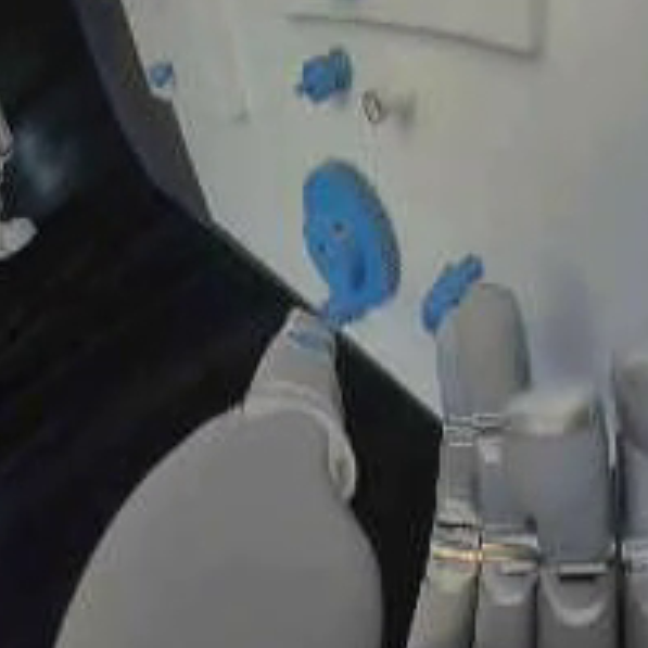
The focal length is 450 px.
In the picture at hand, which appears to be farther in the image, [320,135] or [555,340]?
[320,135]

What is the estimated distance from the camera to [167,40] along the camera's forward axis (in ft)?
0.892

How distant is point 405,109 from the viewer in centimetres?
15.0

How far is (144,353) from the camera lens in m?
0.909

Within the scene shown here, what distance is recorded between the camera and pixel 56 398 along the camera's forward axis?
2.911 feet

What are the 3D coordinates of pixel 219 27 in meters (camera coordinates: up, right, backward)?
(0.127, -0.057, -0.220)

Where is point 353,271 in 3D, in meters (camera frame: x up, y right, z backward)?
(0.019, 0.013, -0.204)

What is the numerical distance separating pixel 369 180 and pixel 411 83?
1.93 inches

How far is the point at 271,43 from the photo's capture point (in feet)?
0.649

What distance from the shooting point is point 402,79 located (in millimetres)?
145

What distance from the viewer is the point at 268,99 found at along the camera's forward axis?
0.224 meters

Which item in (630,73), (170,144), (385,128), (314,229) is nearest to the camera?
(630,73)

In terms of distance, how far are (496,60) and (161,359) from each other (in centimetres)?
86.6

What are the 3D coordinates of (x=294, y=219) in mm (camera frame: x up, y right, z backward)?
(50, -18, -264)

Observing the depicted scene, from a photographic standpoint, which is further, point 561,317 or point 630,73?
point 561,317

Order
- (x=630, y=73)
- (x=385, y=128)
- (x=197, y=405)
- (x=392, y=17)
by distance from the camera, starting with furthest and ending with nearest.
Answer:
(x=197, y=405), (x=385, y=128), (x=392, y=17), (x=630, y=73)

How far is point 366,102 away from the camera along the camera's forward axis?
140 millimetres

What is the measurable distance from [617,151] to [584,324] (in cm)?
4.9

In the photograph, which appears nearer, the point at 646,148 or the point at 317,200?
the point at 646,148

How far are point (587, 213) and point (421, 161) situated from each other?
6.4 centimetres

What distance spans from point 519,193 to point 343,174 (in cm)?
8.4

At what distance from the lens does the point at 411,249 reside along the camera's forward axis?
184mm

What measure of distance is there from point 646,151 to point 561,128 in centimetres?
2.4
